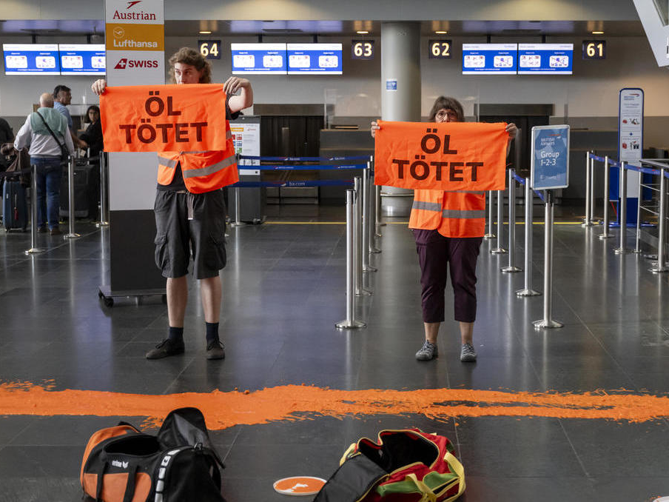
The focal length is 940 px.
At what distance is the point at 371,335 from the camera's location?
23.4ft

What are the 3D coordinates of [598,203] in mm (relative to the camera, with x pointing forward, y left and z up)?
(18728, -5312, 961)

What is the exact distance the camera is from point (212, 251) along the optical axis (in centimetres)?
627

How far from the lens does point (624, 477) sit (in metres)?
4.19

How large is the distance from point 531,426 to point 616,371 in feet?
4.58

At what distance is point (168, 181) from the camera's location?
20.7 feet

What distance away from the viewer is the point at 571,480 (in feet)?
13.7

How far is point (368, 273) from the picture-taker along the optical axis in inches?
395

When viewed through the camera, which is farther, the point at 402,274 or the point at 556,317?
the point at 402,274

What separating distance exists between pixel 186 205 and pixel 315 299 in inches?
101

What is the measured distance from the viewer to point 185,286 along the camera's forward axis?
254 inches

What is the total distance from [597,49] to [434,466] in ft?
58.7

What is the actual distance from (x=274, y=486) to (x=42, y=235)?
1038cm

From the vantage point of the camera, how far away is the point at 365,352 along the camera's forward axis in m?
6.59

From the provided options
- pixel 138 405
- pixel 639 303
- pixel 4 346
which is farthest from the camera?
pixel 639 303

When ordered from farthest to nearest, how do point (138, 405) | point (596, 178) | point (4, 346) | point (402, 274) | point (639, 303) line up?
point (596, 178) → point (402, 274) → point (639, 303) → point (4, 346) → point (138, 405)

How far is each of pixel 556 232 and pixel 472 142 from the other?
319 inches

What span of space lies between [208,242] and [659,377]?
9.97 ft

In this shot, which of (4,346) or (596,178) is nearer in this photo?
(4,346)

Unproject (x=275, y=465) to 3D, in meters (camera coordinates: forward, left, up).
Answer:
(4.38, 0.27, -1.00)

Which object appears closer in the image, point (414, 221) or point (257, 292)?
point (414, 221)

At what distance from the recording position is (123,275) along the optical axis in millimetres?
8292

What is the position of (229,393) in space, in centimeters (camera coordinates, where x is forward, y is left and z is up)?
(558, 62, -84)
